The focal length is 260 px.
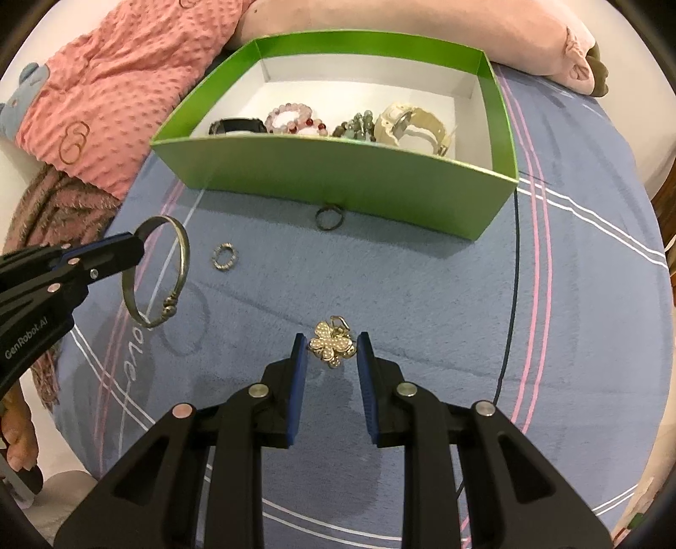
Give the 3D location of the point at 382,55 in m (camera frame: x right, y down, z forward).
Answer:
(0.055, -0.249, 0.212)

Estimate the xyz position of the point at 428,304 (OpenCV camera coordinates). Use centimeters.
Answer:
(6.4, 2.0, 16.7)

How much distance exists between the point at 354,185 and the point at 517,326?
0.15 metres

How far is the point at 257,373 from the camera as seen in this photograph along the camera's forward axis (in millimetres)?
166

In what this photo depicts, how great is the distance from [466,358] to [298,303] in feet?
0.40

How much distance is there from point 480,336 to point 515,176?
106 millimetres

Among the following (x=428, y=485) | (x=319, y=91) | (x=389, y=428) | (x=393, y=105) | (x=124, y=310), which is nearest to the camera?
(x=428, y=485)

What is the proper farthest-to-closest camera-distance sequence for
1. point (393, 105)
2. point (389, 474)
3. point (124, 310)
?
1. point (124, 310)
2. point (393, 105)
3. point (389, 474)

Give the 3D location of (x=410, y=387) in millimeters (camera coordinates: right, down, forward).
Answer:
(25, 38, 79)

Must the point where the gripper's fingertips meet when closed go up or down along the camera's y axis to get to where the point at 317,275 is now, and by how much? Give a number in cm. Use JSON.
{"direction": "up", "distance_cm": 3.6}

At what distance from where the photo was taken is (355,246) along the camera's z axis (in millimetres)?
186

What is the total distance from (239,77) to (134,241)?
248mm

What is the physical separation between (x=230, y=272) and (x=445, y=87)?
0.30 metres

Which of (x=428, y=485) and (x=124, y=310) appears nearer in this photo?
(x=428, y=485)

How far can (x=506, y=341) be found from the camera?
0.492ft

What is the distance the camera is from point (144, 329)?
7.40 inches

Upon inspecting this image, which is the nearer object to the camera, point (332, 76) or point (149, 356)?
point (149, 356)

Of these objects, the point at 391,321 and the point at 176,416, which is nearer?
the point at 176,416

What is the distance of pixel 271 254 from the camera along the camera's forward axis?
193 mm

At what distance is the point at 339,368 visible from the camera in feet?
0.53

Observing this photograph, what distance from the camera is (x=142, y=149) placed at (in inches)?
9.46

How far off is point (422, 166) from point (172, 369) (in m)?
0.23

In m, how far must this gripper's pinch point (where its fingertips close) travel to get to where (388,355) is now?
0.05

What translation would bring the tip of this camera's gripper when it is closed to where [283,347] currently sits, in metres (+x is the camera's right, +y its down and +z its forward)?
(-0.035, 0.013, 0.041)

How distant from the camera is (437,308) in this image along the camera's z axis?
0.17 m

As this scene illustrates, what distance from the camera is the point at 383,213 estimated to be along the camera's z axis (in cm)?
18.4

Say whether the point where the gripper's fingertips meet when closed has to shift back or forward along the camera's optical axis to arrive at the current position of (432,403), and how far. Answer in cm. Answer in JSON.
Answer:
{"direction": "back", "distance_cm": 5.8}
